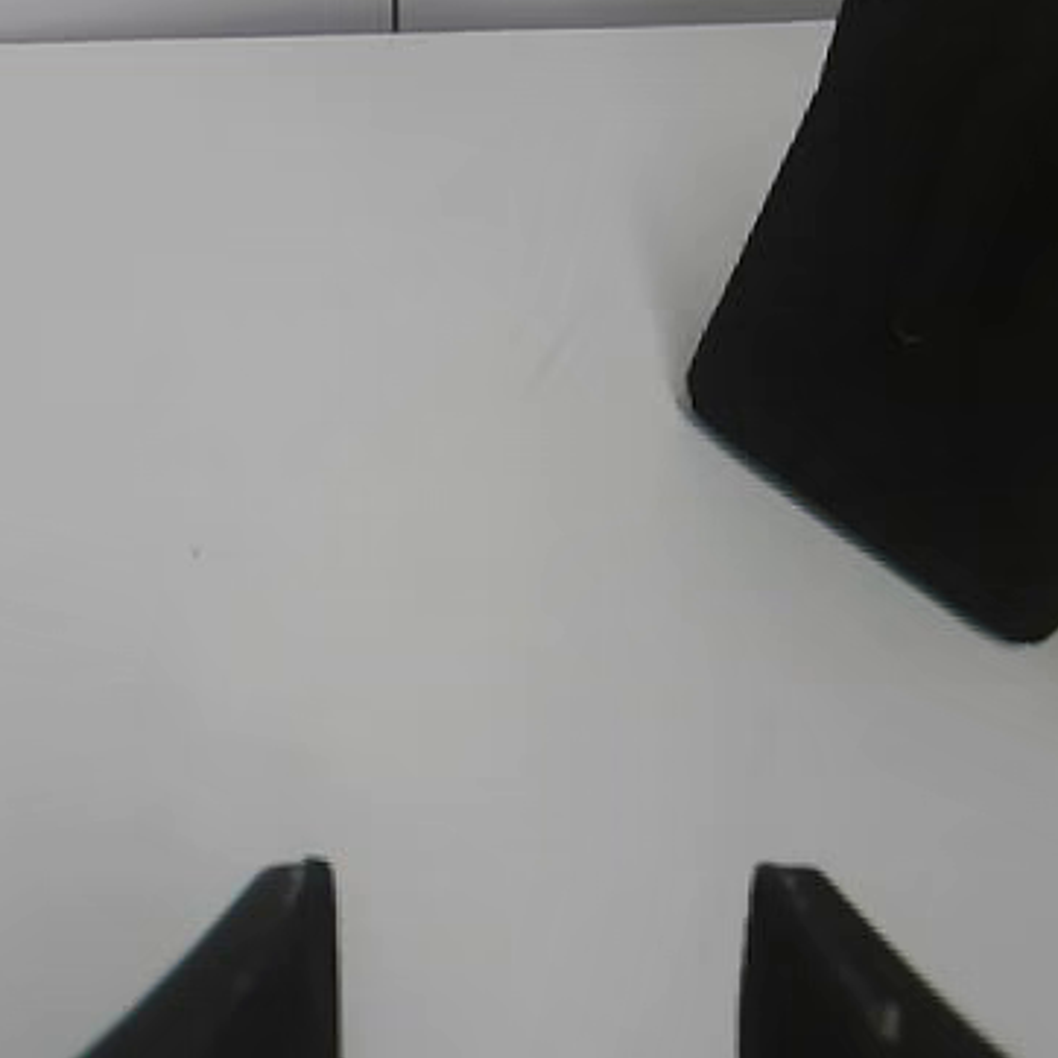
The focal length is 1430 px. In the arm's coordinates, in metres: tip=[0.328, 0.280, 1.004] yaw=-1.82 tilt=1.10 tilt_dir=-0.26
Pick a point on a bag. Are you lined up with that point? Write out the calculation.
Bag: at (1039, 261)
Spot straight below the gripper: below the picture
Gap right in the picture ≈ 0.144 m
Gap up in the picture ≈ 0.278 m
Picture right, in the arm's axes = (cos(yaw), sin(yaw)) = (cos(-1.82), sin(-1.82)) = (-0.247, -0.969)
Picture up, in the arm's axes = (-sin(yaw), cos(yaw)) = (0.969, -0.247)
Move = gap right · picture right + gap up · picture up = 0.144 · (-0.247, -0.969) + 0.278 · (0.969, -0.247) = (0.234, -0.208) m
Target = tip + move = (0.328, 0.280) + (0.234, -0.208) = (0.562, 0.072) m
Distance to move = √(0.234² + (-0.208)²) = 0.313 m
Lined up (within 0.02 m)? 0.313 ≥ 0.02, so no
